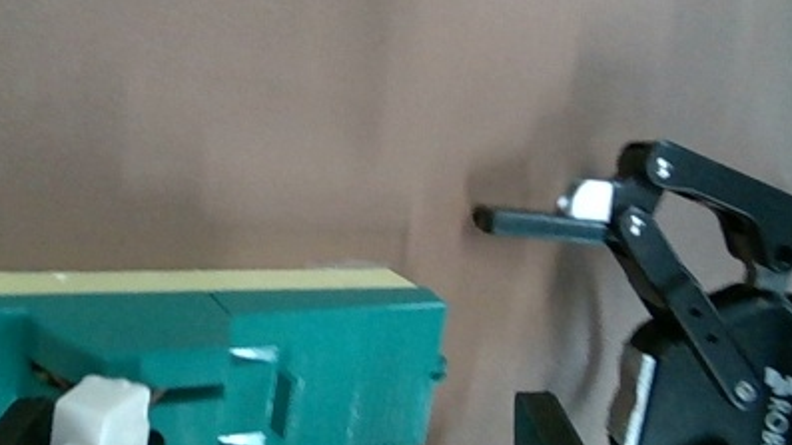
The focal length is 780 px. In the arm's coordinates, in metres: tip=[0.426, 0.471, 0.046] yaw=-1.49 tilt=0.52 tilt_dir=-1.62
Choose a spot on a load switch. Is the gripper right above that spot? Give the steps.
Load switch: pixel (236, 394)
Spot straight below the gripper: (254, 372)
Error right in the image ≈ -0.005 m
Error up in the image ≈ -0.004 m
Image right, in the arm's axes = (cos(yaw), sin(yaw)) = (cos(-1.49), sin(-1.49)) = (0.081, -0.997)
Image up, in the arm's axes = (-sin(yaw), cos(yaw)) = (0.997, 0.081)
Move = error right × image right + error up × image up = -0.005 × (0.081, -0.997) + (-0.004) × (0.997, 0.081) = (-0.004, 0.005) m
Target = tip + move = (0.426, 0.471) + (-0.004, 0.005) = (0.422, 0.476) m
Distance to move = √((-0.004)² + 0.005²) = 0.006 m
Lined up (within 0.02 m)? 0.006 < 0.02, so yes
